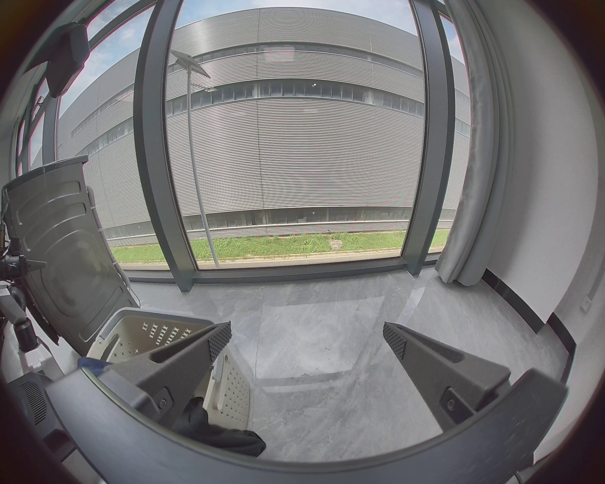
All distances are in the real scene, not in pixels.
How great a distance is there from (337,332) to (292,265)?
49.7cm

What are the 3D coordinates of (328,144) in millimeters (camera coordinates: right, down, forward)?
(122, -475, 722)

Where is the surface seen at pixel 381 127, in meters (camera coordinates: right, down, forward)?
(0.408, -0.594, 0.694)

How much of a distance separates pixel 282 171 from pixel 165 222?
2.115 feet

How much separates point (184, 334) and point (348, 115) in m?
1.06

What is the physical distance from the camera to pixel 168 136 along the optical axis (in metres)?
0.59

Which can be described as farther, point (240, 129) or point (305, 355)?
point (240, 129)

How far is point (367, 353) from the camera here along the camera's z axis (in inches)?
21.89

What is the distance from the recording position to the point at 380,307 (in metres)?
0.77

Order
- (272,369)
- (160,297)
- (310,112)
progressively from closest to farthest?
(272,369)
(310,112)
(160,297)

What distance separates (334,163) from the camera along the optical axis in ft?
2.52

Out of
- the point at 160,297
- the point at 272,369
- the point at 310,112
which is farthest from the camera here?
the point at 160,297

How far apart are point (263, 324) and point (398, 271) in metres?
0.92

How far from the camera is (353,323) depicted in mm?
696

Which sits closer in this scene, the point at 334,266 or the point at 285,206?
the point at 285,206

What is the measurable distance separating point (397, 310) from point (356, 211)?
58.3 cm

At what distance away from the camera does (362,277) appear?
3.254ft

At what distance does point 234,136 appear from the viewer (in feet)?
2.15

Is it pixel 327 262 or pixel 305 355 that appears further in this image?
pixel 327 262

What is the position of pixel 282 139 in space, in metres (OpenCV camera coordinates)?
(-0.095, -0.482, 0.690)

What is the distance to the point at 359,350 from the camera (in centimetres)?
57.1

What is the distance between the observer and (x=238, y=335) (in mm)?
635

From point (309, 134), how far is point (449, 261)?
3.568 ft
